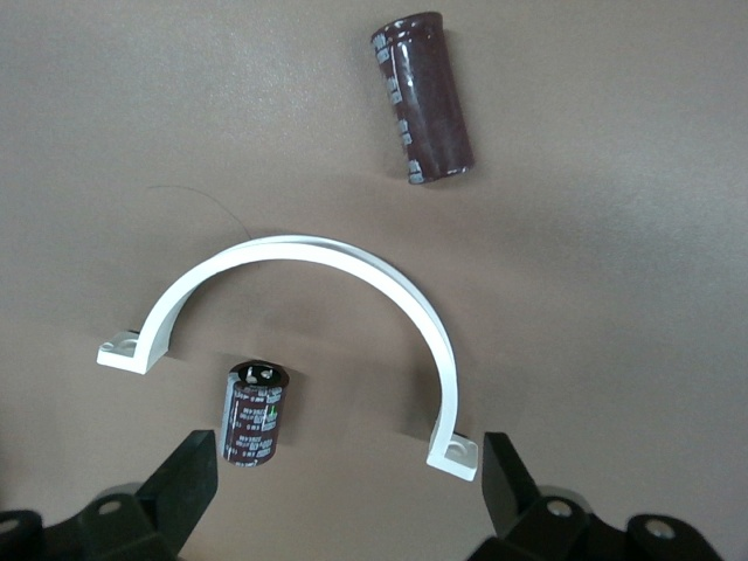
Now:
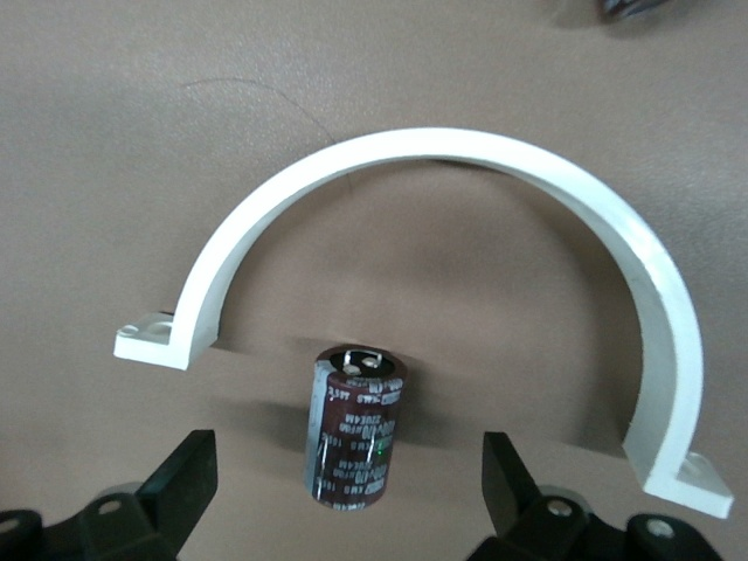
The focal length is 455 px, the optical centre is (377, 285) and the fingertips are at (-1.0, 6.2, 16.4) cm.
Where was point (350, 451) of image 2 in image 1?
[246, 430]
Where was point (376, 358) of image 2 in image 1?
[269, 371]
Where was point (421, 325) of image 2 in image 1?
[301, 351]
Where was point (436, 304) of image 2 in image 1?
[312, 339]
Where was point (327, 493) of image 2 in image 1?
[233, 456]
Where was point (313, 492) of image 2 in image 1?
[224, 454]
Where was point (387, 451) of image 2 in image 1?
[272, 431]
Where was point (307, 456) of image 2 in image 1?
[221, 431]
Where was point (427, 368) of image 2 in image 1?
[303, 378]
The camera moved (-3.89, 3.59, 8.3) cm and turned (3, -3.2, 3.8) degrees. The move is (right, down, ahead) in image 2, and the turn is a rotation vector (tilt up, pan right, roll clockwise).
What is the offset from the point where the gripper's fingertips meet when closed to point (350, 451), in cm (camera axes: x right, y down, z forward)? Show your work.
In image 1: (246, 430)
Lens distortion: small
Corrected for the turn = (246, 430) rotated by (-3, 3.2, -3.8) degrees = (282, 462)
Parallax in x = 282 − 350 = -68 px
Pixels from centre = 282 − 377 = -95 px
Depth = (focal length × move right − pixels from centre × move ahead) ÷ parallax = (455 × (-3.89) − (-95) × 8.3) ÷ (-68) = (-1769.95 − (-788.5)) ÷ (-68) = -981.45 ÷ (-68) = 14.4 cm
Right of the camera = (x − centre x) × depth ÷ focal length = (350 − 377) × 14.4 ÷ 455 = -0.9 cm
Down from the camera = (y − centre y) × depth ÷ focal length = (451 − 285) × 14.4 ÷ 455 = 5.3 cm
Offset = (right, down, depth) − fingertips = (-0.9, 5.3, 14.4) − (-1.0, 6.2, 16.4) = (0.1, -0.9, -2.0) cm
Between the fingers? maybe
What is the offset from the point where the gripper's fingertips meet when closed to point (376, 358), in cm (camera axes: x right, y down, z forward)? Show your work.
In image 1: (269, 371)
Lens distortion: small
Corrected for the turn = (269, 371) rotated by (-3, 3.2, -3.8) degrees = (301, 401)
Parallax in x = 301 − 376 = -75 px
Pixels from centre = 301 − 377 = -76 px
Depth = (focal length × move right − pixels from centre × move ahead) ÷ parallax = (455 × (-3.89) − (-76) × 8.3) ÷ (-75) = (-1769.95 − (-630.8)) ÷ (-75) = -1139.15 ÷ (-75) = 15.2 cm
Right of the camera = (x − centre x) × depth ÷ focal length = (376 − 377) × 15.2 ÷ 455 = 0.0 cm
Down from the camera = (y − centre y) × depth ÷ focal length = (358 − 285) × 15.2 ÷ 455 = 2.4 cm
Offset = (right, down, depth) − fingertips = (0.0, 2.4, 15.2) − (-1.0, 6.2, 16.4) = (1.0, -3.8, -1.2) cm
Between the fingers? no
